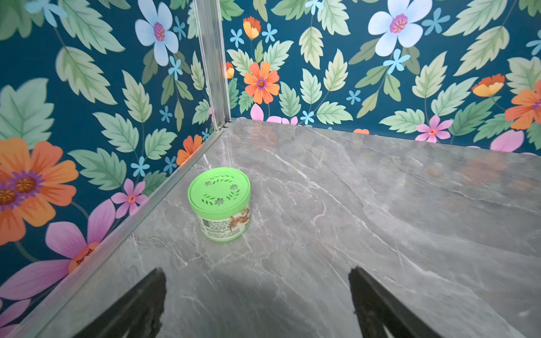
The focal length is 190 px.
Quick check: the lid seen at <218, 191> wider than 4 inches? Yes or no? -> No
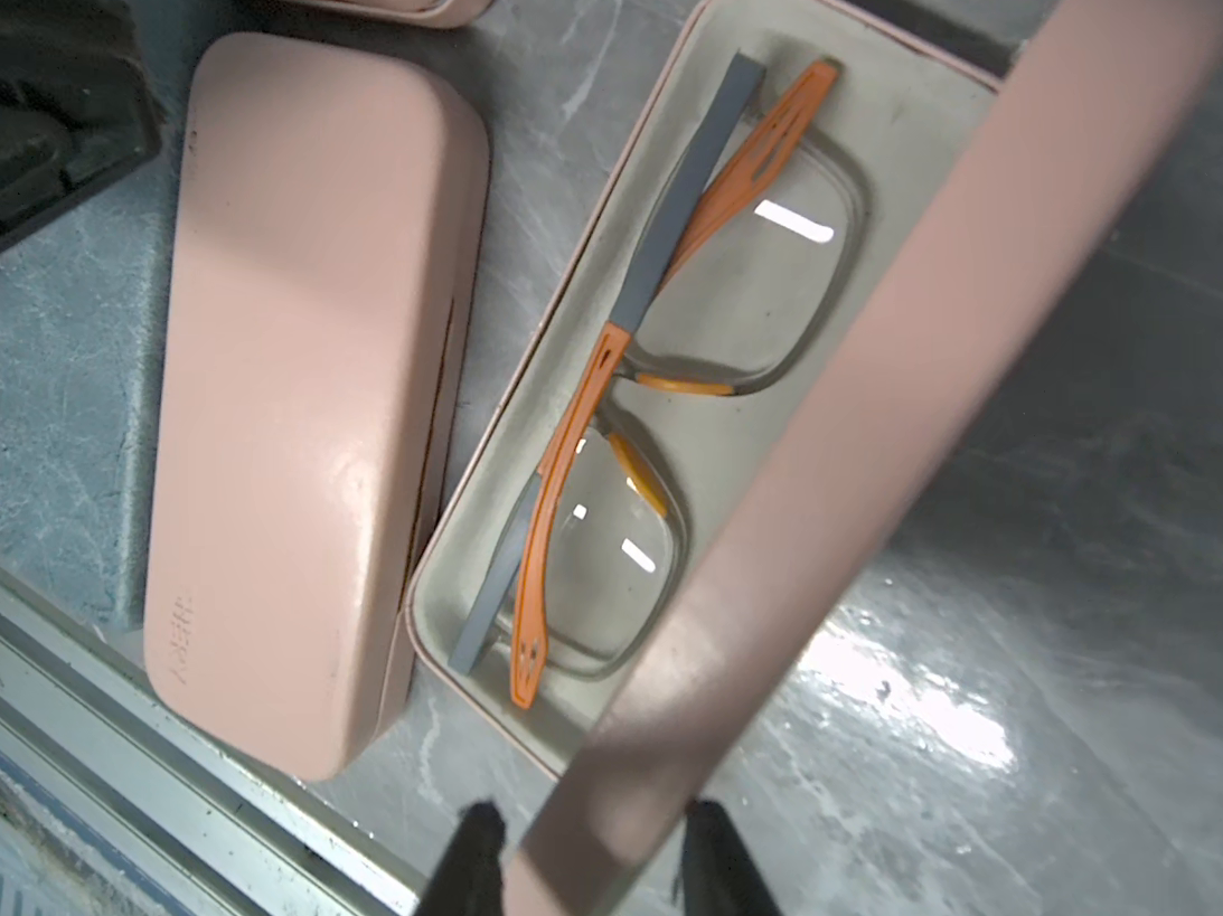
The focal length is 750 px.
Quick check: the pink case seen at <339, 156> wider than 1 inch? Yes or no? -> Yes
